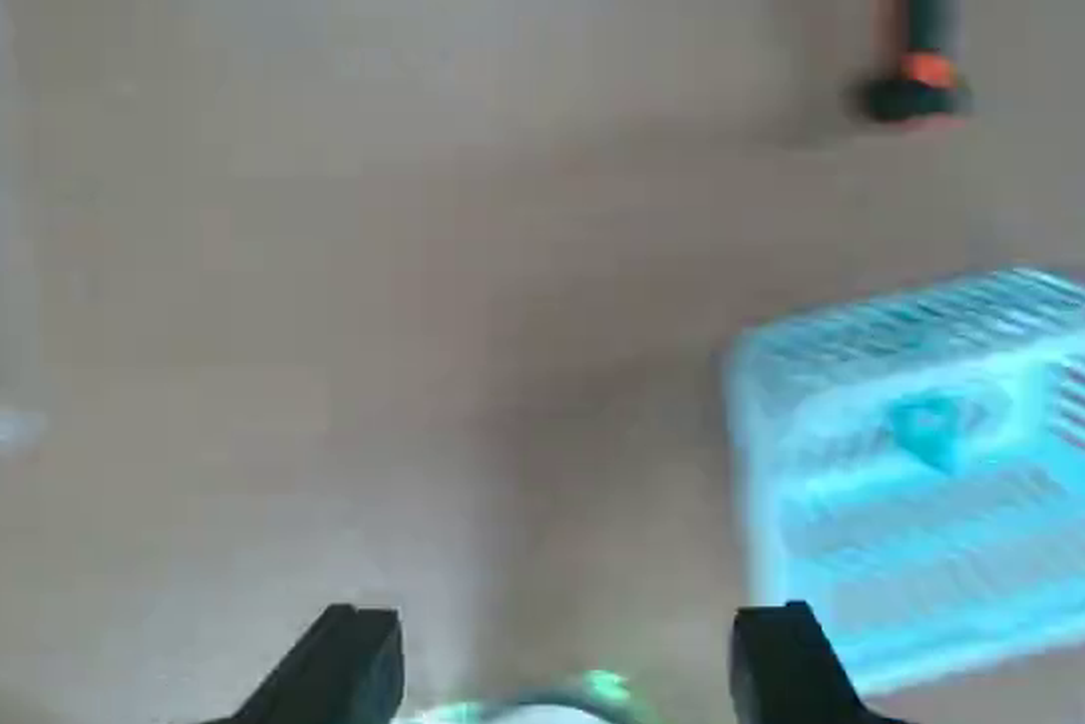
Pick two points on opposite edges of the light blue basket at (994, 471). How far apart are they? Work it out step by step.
Actual span ≈ 27.6 cm
Edges: (964, 279), (1044, 647)
Span in pixels = √((1044 - 964)² + (647 - 279)²) = 377 px
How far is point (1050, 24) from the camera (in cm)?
52.8
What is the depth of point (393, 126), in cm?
49.7
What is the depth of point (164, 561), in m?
0.605
